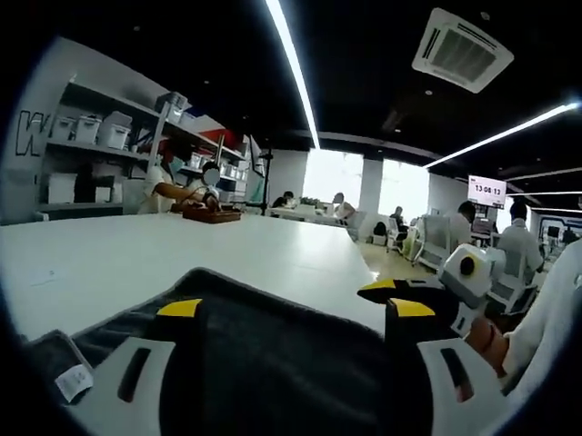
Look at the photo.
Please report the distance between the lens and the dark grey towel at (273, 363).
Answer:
0.157 m
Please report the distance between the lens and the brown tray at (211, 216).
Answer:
0.987 m
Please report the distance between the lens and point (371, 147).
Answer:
5.127 m
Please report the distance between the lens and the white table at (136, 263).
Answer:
0.309 m
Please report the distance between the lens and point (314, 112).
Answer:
3.588 m
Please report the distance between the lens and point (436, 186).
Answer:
5.241 m
